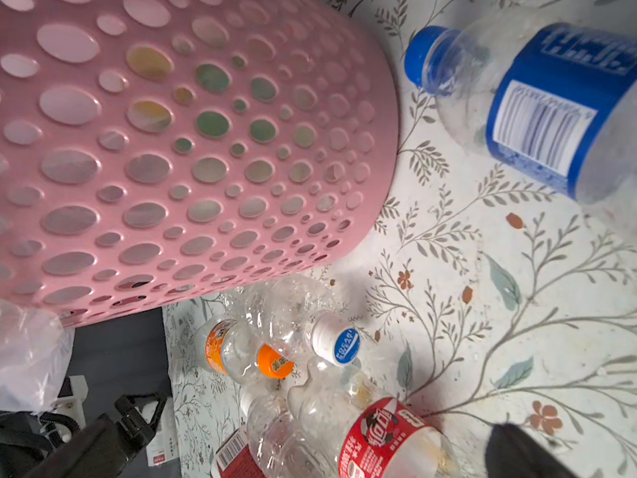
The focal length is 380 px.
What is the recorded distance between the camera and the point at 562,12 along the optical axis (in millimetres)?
187

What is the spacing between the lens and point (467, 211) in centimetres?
23.3

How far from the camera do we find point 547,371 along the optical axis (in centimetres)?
20.4

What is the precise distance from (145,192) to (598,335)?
0.699 feet

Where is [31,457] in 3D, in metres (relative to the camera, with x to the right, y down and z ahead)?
(-0.311, 0.220, 0.407)

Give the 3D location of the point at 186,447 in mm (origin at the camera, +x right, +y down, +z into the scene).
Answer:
(-234, 342, 674)

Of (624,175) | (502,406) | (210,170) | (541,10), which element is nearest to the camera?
(624,175)

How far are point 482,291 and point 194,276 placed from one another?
0.165 metres

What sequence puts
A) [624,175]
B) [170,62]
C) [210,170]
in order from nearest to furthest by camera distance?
[624,175] < [170,62] < [210,170]

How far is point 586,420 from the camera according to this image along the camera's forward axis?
0.628ft

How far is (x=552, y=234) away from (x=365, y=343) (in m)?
0.160

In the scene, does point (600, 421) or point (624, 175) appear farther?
point (600, 421)

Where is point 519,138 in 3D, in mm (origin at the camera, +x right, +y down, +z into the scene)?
(79, -37, 153)

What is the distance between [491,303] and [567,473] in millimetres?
157

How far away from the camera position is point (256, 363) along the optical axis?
0.369 m

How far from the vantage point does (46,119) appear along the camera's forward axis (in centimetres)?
12.8

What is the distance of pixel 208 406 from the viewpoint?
1.930ft

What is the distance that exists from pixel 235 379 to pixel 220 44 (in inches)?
11.90

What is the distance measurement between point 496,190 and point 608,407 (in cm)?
10.9

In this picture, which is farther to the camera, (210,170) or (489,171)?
(489,171)

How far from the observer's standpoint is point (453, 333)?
246 millimetres

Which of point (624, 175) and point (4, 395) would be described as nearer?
point (624, 175)

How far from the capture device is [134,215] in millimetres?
159
